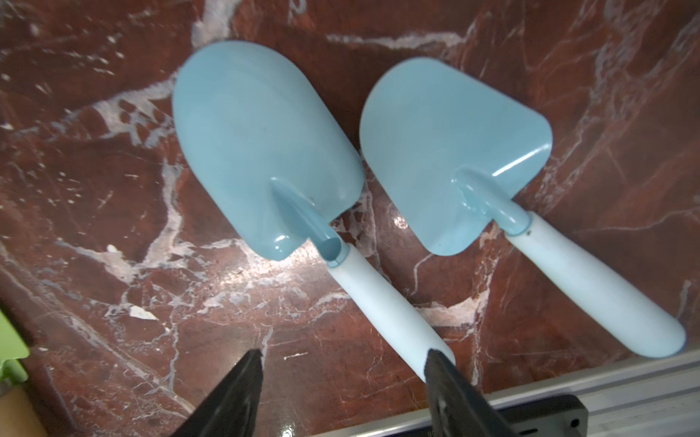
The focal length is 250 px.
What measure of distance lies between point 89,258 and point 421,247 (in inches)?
7.51

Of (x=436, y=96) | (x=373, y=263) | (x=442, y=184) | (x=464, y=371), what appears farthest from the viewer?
(x=464, y=371)

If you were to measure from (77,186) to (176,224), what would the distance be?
4.9 centimetres

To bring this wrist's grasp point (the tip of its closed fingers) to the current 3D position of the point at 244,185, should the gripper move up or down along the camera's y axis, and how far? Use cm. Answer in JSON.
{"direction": "up", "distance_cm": 6.5}

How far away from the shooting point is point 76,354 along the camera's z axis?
0.167m

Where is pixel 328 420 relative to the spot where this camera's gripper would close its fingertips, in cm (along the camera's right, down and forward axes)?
(-1.2, 10.1, 10.2)

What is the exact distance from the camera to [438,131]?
105 mm

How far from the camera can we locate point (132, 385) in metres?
0.178

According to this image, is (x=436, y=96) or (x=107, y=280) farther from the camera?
(x=107, y=280)

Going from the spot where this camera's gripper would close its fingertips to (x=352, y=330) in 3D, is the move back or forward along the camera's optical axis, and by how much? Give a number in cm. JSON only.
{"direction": "forward", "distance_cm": 6.9}

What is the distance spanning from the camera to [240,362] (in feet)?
0.276

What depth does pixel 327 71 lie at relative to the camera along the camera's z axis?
0.109 metres

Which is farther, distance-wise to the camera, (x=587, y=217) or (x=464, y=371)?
(x=464, y=371)

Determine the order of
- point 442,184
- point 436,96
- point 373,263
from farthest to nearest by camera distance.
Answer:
point 373,263, point 442,184, point 436,96

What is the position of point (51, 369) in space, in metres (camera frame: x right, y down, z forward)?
(-0.204, 0.098, 0.171)

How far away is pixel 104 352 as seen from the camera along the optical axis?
0.546 ft

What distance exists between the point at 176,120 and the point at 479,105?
0.434 feet

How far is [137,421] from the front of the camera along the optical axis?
19.3 cm

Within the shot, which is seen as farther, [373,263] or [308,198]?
[373,263]

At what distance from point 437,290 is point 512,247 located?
49mm

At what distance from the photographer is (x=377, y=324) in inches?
5.25

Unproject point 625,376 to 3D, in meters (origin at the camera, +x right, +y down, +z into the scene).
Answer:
(0.211, 0.109, 0.182)

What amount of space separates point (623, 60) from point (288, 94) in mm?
149

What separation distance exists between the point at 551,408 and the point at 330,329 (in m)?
0.179

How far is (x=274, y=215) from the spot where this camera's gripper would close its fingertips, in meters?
0.063

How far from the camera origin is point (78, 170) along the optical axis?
0.401 feet

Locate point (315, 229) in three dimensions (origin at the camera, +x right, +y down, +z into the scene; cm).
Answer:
(-1.3, 0.5, 11.7)
